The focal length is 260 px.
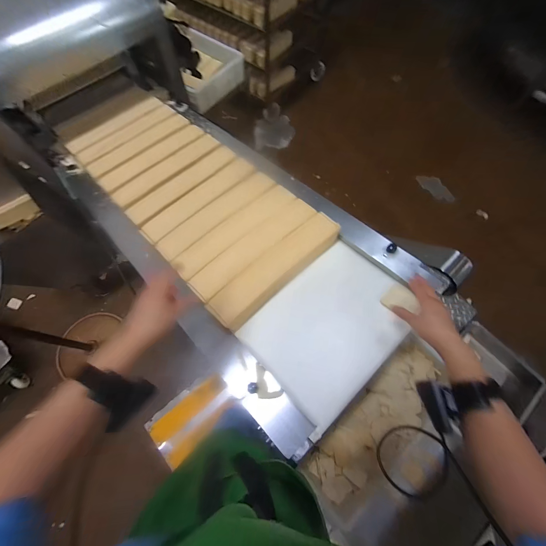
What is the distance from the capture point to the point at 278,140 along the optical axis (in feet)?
7.008

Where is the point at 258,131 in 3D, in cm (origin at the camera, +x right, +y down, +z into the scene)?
(-11.6, -114.7, 209.8)

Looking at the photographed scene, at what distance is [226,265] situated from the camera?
2.116 feet

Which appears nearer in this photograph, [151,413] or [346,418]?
[346,418]

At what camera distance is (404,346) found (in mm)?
989

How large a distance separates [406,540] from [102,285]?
6.410ft

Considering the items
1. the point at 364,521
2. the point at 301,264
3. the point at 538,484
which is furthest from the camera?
the point at 364,521

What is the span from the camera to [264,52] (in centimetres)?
175.9

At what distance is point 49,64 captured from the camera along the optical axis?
82.7 centimetres

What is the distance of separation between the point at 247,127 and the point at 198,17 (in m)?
0.807

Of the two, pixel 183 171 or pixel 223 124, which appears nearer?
pixel 183 171

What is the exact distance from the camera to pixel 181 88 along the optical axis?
1.069 m

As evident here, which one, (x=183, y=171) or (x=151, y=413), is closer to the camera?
(x=183, y=171)

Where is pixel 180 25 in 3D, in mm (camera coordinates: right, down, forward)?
(-522, -1399, 1458)

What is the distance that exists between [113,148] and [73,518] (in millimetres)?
1000

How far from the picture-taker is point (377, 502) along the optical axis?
97.4 centimetres

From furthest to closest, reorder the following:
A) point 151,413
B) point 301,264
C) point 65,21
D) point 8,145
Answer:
1. point 8,145
2. point 151,413
3. point 65,21
4. point 301,264

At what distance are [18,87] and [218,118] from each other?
57.18 inches

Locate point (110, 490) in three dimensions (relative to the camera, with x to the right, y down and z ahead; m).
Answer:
(-0.659, 0.880, 1.043)

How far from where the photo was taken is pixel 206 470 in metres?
0.491

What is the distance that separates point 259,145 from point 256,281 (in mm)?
1849

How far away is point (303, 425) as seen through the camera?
525 mm

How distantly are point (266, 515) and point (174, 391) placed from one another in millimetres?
1096
